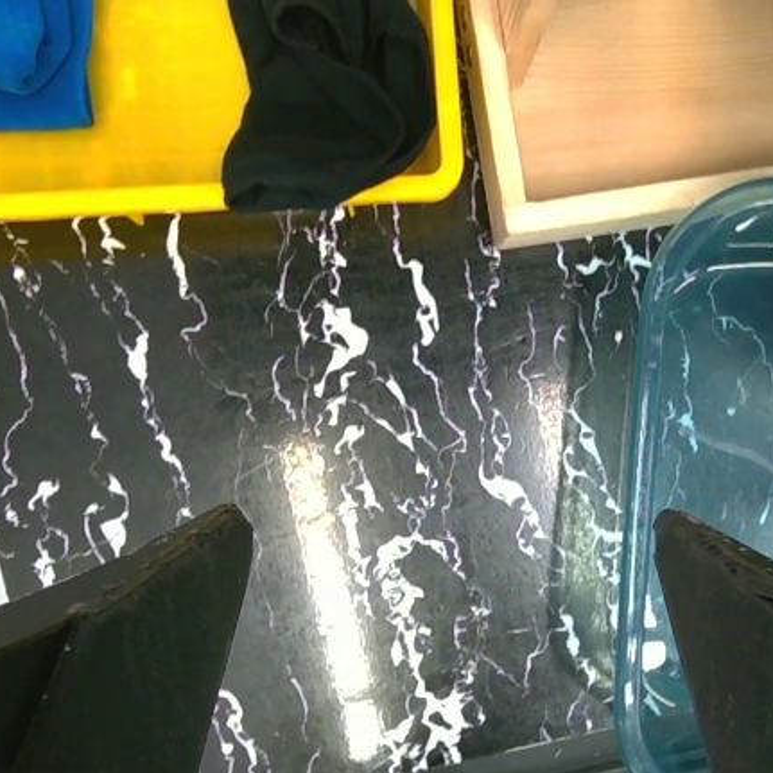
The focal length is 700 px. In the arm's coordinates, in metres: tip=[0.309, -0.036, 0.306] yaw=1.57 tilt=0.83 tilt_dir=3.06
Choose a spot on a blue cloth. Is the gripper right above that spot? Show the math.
Blue cloth: pixel (47, 99)
Spot straight below the gripper: (422, 447)
Gap right in the picture ≈ -0.213 m
Gap up in the picture ≈ 0.196 m
Picture right, in the arm's axes = (cos(yaw), sin(yaw)) = (cos(1.57), sin(1.57)) = (0.001, 1.000)
Picture up, in the arm's axes = (-sin(yaw), cos(yaw)) = (-1.000, 0.001)
Move = gap right · picture right + gap up · picture up = -0.213 · (0.001, 1.000) + 0.196 · (-1.000, 0.001) = (-0.196, -0.213) m
New position = tip + move = (0.309, -0.036) + (-0.196, -0.213) = (0.113, -0.249) m
Length of the move = √((-0.196)² + (-0.213)²) = 0.289 m
Lined up (within 0.02 m)? 0.289 ≥ 0.02, so no
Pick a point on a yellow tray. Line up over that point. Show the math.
Yellow tray: pixel (167, 72)
Spot straight below the gripper: (422, 447)
Gap right in the picture ≈ -0.153 m
Gap up in the picture ≈ 0.222 m
Picture right, in the arm's axes = (cos(yaw), sin(yaw)) = (cos(1.57), sin(1.57)) = (0.001, 1.000)
Picture up, in the arm's axes = (-sin(yaw), cos(yaw)) = (-1.000, 0.001)
Move = gap right · picture right + gap up · picture up = -0.153 · (0.001, 1.000) + 0.222 · (-1.000, 0.001) = (-0.222, -0.153) m
New position = tip + move = (0.309, -0.036) + (-0.222, -0.153) = (0.087, -0.189) m
Length of the move = √((-0.222)² + (-0.153)²) = 0.270 m
Lined up to begin with (within 0.02 m)? 0.270 ≥ 0.02, so no
